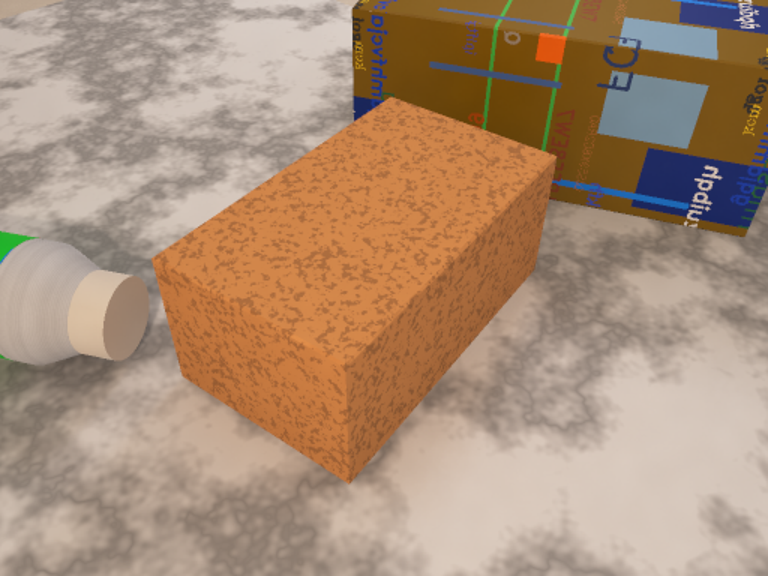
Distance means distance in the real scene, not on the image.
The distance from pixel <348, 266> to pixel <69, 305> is 9.6 cm.
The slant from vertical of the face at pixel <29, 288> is 50°.
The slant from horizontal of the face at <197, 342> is 90°.
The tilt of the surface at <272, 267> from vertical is 90°.
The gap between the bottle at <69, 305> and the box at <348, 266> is 1.8 cm.
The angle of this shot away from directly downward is 47°.
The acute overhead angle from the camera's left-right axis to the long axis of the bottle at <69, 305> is 14°.
